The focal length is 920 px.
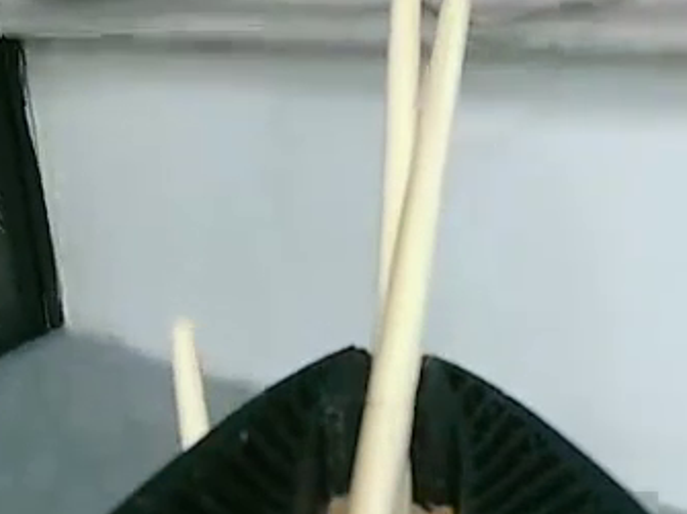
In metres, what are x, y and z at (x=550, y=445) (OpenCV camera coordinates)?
(0.024, 0.022, 0.107)

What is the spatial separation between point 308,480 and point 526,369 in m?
0.410

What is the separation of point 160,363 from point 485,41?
365 millimetres

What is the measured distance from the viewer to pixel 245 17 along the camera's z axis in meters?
0.517

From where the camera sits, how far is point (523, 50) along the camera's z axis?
17.43 inches

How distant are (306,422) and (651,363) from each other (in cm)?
37.6

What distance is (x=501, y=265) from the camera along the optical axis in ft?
1.610

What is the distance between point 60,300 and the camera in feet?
2.445

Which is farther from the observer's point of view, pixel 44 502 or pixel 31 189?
pixel 31 189

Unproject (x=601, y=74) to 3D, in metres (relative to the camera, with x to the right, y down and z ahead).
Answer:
(0.121, -0.086, 0.422)

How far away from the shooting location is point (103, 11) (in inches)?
23.32

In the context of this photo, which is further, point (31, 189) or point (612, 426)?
point (31, 189)

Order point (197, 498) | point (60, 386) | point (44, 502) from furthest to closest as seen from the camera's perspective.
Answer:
point (60, 386), point (44, 502), point (197, 498)

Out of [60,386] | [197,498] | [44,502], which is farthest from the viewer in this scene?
[60,386]

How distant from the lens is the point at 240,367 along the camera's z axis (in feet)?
2.115

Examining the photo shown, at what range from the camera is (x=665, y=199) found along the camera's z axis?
0.422 metres

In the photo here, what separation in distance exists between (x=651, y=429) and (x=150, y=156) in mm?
368

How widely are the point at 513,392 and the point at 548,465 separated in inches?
16.39

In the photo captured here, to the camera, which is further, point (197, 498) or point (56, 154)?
point (56, 154)

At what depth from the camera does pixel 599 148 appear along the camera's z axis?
435mm

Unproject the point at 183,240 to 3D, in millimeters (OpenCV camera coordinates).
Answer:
(-107, -12, 643)

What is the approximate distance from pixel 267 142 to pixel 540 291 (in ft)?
0.637

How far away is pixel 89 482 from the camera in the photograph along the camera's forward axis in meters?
0.556
